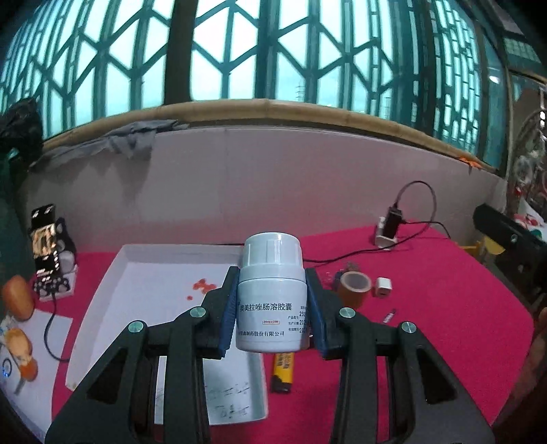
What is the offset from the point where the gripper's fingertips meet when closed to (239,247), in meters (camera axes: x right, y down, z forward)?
(-0.058, 0.010, 0.261)

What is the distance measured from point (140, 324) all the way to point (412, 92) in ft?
3.36

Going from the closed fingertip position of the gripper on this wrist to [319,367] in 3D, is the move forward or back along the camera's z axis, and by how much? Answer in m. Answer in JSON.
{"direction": "forward", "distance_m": 0.094}

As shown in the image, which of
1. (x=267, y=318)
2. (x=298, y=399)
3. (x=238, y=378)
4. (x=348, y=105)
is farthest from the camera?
(x=348, y=105)

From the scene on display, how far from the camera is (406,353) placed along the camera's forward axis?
4.9cm

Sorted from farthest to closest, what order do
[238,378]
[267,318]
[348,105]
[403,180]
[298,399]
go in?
[348,105], [403,180], [238,378], [298,399], [267,318]

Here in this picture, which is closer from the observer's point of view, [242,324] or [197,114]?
[242,324]

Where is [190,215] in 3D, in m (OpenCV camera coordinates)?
(-0.161, -0.016, 0.406)

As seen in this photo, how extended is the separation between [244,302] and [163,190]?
1.150 ft

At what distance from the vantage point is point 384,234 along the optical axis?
1.502ft

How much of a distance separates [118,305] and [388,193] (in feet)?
2.26

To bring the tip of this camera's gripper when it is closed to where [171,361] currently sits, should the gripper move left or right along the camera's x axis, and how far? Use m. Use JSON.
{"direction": "left", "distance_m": 0.031}

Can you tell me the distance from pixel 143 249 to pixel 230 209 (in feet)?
0.64

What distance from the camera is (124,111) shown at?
42.9 centimetres

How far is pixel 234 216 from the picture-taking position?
0.43 m

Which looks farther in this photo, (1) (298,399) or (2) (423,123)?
(2) (423,123)

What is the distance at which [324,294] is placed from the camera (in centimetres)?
9.0

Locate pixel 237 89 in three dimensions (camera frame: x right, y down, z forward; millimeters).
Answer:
(-92, -382, 506)

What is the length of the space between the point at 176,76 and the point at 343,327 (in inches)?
20.71

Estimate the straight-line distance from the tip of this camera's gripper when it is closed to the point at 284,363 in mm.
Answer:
167

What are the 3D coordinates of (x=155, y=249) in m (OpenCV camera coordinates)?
(-0.222, 0.050, 0.363)

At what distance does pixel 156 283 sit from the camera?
327 mm

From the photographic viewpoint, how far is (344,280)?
1.020 feet

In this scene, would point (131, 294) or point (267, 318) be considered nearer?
point (267, 318)

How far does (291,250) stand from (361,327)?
0.05 m

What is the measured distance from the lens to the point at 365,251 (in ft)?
1.50

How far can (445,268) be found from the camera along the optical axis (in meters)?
0.39
